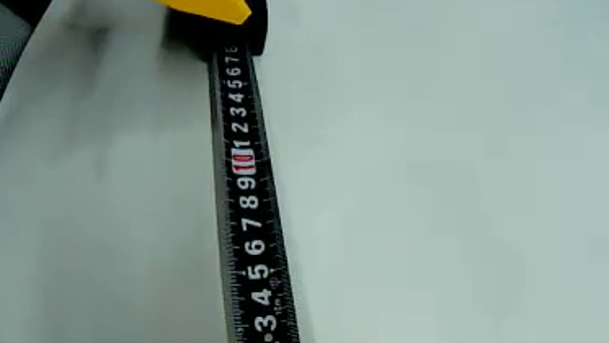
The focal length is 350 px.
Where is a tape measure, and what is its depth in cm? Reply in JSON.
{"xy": [262, 311], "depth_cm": 11.5}
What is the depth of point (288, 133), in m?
0.165
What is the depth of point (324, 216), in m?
0.149
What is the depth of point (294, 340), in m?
0.112
